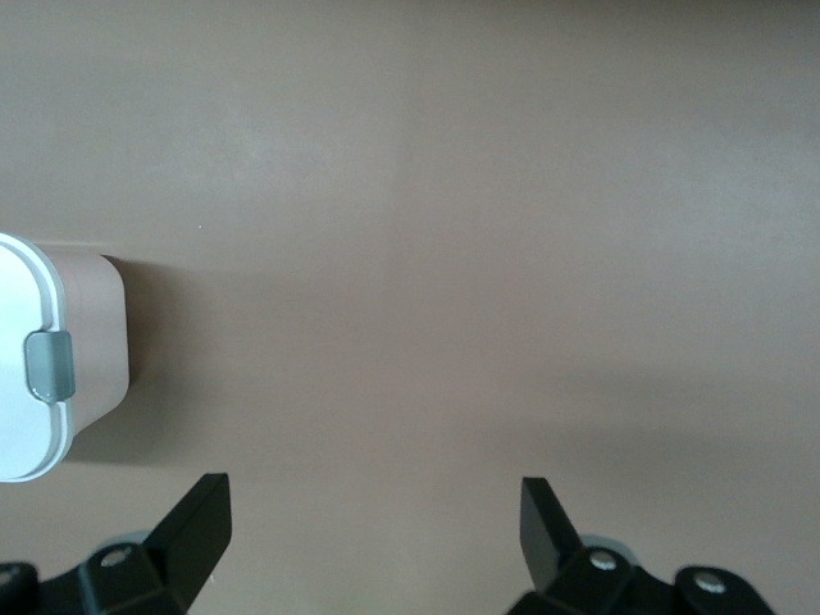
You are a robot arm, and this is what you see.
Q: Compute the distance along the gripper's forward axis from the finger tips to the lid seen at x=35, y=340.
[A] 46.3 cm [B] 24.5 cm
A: [B]
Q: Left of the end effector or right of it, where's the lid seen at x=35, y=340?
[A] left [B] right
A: [A]
